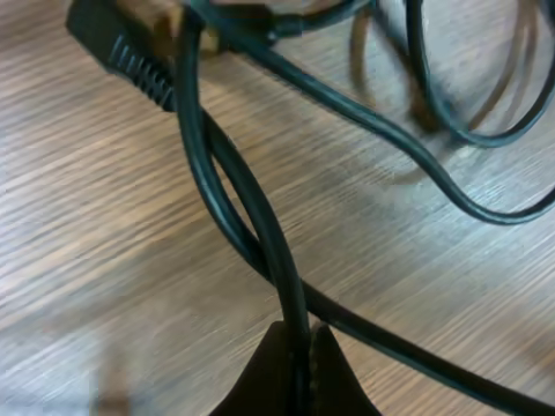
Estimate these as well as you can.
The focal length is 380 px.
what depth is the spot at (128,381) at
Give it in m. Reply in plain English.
It's about 0.150 meters away.

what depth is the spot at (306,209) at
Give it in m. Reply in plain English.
It's about 0.155 meters away.

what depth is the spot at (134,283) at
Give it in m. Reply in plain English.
It's about 0.139 meters away.

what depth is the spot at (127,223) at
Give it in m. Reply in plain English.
It's about 0.132 meters away.

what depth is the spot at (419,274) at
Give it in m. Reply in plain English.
It's about 0.190 meters away.

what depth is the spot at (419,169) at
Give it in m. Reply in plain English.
It's about 0.170 meters away.

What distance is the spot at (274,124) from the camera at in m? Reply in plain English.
Approximately 0.140 meters.

